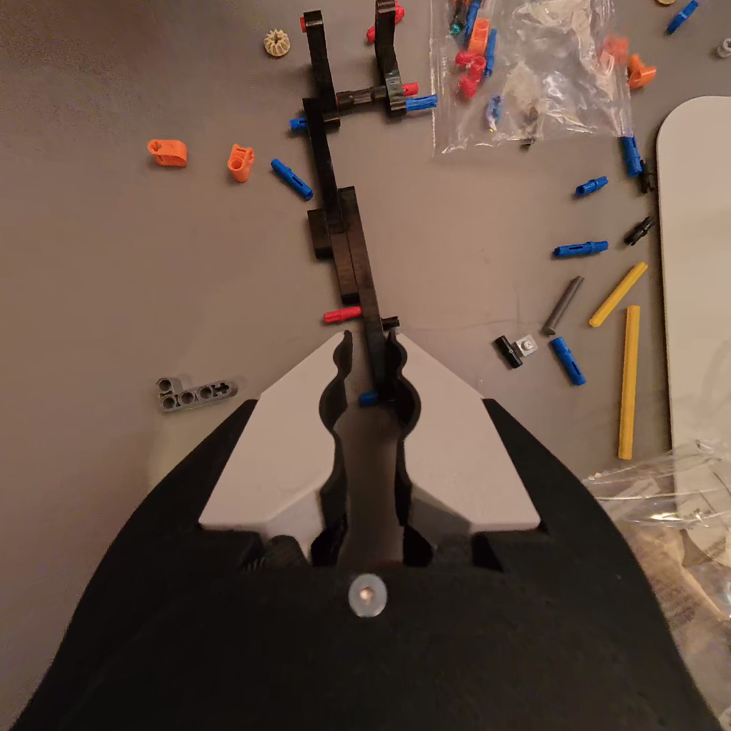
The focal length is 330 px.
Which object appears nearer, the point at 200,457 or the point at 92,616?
the point at 92,616

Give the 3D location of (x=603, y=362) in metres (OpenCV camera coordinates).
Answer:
(0.114, -0.001, 0.155)

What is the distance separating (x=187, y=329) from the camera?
0.511 feet

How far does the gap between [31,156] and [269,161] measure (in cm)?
11.4

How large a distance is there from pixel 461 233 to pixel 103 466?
19.7 cm

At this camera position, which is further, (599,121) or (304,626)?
(599,121)

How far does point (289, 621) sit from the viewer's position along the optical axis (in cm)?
4.7

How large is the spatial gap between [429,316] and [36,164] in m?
0.20

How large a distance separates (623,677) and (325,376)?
84mm

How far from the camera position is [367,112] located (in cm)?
16.7

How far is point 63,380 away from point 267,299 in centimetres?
9.8

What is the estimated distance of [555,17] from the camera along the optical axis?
0.17 meters

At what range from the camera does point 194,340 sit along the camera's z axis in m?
0.15

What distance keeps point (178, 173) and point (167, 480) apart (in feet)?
0.52

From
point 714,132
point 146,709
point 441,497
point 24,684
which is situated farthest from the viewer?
point 714,132

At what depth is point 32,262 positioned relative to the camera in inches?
6.22

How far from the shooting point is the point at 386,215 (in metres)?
0.16

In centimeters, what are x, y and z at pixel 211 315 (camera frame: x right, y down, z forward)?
(-7.2, -2.3, 15.7)

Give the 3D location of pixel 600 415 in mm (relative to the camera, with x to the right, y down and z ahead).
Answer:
(110, 24, 152)

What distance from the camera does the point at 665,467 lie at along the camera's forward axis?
147 millimetres

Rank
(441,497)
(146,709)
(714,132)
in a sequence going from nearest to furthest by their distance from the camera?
1. (146,709)
2. (441,497)
3. (714,132)

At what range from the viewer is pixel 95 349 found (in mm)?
154
